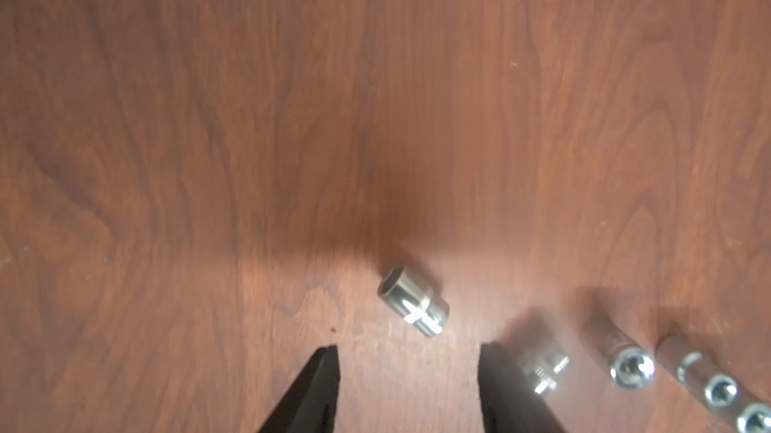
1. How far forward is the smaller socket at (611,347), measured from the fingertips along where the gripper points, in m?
0.02 m
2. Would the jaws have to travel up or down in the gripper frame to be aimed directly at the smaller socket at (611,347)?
down
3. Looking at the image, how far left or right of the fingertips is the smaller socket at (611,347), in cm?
right by 8 cm
